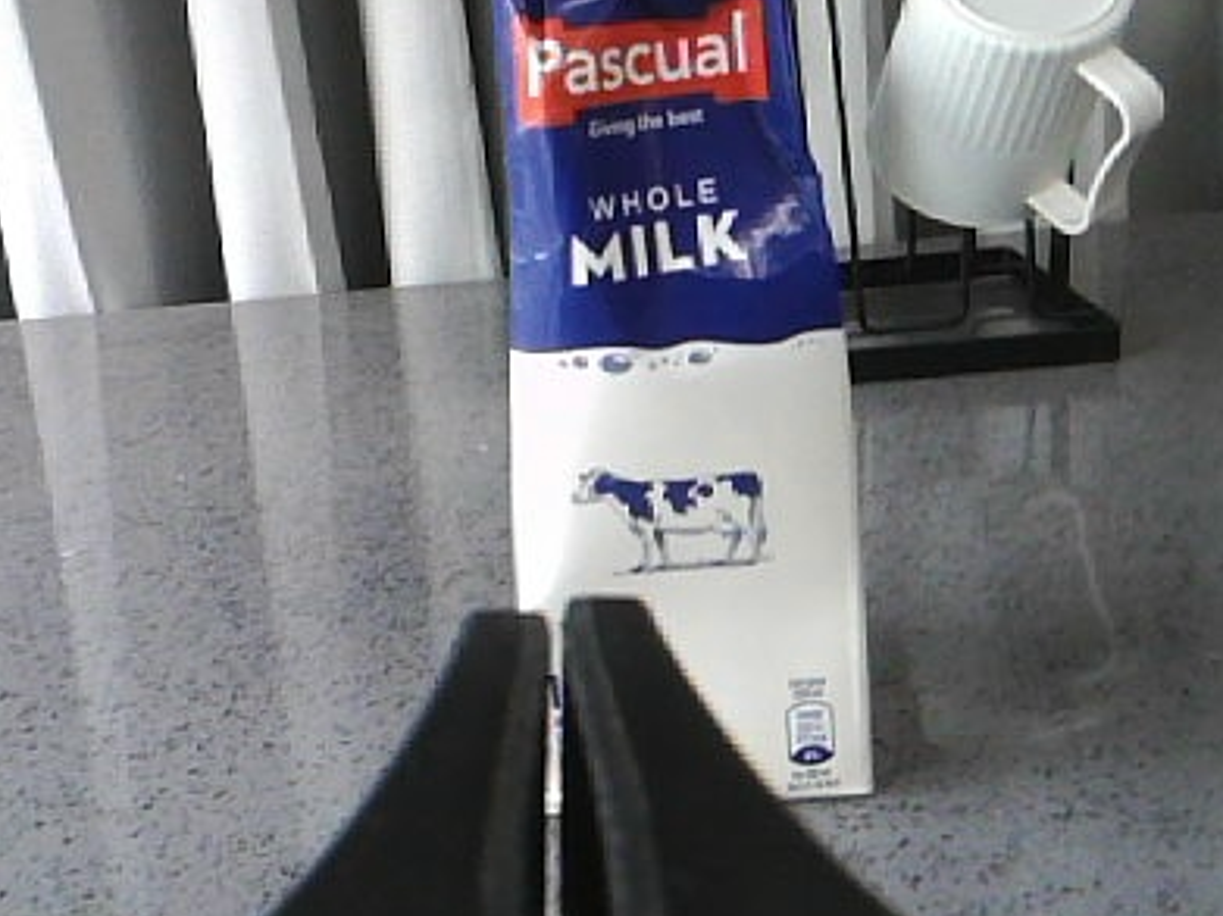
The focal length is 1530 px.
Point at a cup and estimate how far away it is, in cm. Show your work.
Position in the image: (1002, 57)
Endpoints: (896, 35), (1161, 112)
Apparent size = √((1161 − 896)² + (112 − 35)²) = 276 px
Physical size ≈ 9.8 cm
Distance from the camera = focal length × physical size ÷ apparent size = 1530 × 9.8 ÷ 276 = 54.3 cm
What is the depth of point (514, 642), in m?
0.10
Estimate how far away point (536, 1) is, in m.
0.29
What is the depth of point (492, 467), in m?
0.54
